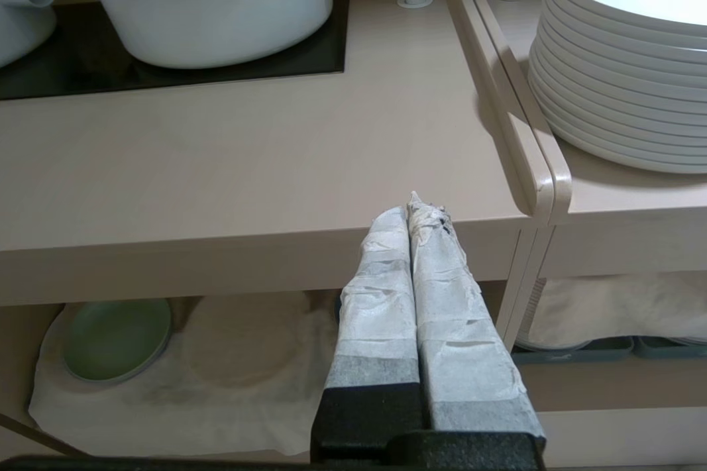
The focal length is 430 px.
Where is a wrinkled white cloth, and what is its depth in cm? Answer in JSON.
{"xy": [225, 398], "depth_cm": 69.9}
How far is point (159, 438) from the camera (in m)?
0.743
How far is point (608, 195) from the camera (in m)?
0.345
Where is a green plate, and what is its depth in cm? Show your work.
Pixel: (115, 338)
Opposite edges: (63, 343), (169, 338)
Apparent span = sqrt((169 - 63)**2 + (343 - 338)**2) = 106 px
Actual span ~ 19.6 cm
Depth = focal length * actual span / apparent span = 430 * 19.6 / 106 = 79.5 cm
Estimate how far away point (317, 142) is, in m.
0.420
